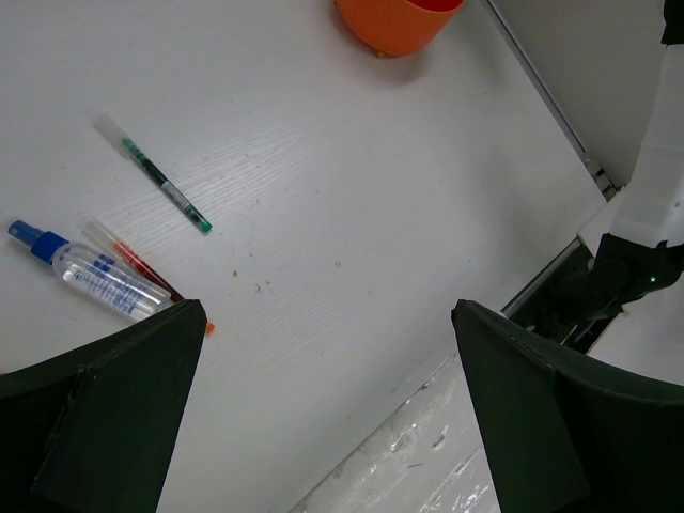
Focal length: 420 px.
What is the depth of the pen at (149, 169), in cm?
38.3
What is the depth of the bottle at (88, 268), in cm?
34.0
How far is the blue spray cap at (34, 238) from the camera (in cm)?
30.7
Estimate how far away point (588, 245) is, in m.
0.619
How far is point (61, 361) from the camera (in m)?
0.089
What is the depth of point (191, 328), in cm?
13.8
